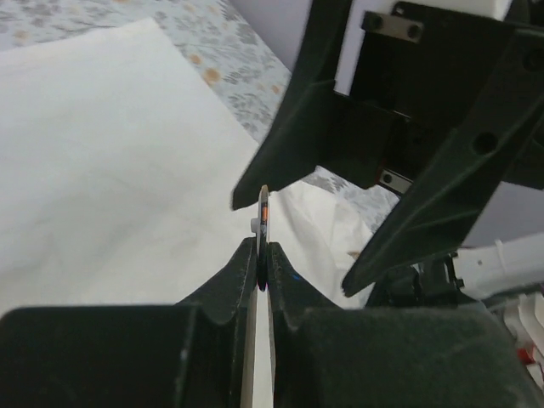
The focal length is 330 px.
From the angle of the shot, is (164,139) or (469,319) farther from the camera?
(164,139)

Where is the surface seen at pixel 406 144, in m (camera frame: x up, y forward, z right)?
(0.035, 0.187, 0.080)

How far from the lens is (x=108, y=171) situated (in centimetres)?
41.8

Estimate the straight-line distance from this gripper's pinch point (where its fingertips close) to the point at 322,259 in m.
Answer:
0.391

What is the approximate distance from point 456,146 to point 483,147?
0.011m

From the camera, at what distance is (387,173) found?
0.199 meters

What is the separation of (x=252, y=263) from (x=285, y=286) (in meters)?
0.027

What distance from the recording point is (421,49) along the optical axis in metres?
0.159

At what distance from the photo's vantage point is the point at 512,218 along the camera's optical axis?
71.8 centimetres

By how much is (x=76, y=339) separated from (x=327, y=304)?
0.061 meters

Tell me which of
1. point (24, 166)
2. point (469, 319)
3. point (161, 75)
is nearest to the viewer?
point (469, 319)

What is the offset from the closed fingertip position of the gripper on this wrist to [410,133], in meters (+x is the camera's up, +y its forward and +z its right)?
(0.059, 0.034, 0.082)

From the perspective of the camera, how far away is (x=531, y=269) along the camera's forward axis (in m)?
0.425

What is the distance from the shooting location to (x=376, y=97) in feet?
0.603

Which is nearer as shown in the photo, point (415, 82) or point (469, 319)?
point (469, 319)

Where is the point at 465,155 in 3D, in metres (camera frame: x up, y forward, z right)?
(0.020, 0.132, 0.080)

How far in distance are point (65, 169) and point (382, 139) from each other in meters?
0.363

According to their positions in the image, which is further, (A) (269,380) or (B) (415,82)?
(A) (269,380)

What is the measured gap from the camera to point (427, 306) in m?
0.531

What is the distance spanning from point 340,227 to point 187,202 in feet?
0.916

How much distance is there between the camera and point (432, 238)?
0.159 m

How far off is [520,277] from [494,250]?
4.5cm

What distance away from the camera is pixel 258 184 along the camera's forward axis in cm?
17.1

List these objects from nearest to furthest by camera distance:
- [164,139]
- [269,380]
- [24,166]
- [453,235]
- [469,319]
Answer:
1. [469,319]
2. [453,235]
3. [24,166]
4. [269,380]
5. [164,139]

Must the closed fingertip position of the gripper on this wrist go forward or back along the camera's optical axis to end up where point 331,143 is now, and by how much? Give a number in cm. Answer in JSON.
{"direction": "forward", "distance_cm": 5.9}

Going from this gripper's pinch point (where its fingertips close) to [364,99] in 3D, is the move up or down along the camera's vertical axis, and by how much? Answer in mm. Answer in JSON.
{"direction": "up", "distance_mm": 80}

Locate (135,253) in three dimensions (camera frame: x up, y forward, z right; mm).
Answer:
(-55, 394, -154)
